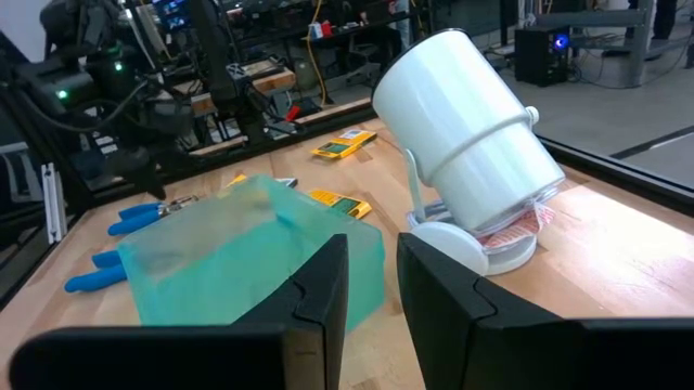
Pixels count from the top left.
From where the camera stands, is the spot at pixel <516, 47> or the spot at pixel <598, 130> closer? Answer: the spot at pixel <598, 130>
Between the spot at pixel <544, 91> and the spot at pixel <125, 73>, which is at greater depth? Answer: the spot at pixel <544, 91>
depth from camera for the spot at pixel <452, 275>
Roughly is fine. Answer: about 8 cm
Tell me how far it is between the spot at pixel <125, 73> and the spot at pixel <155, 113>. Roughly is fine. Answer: about 6 cm
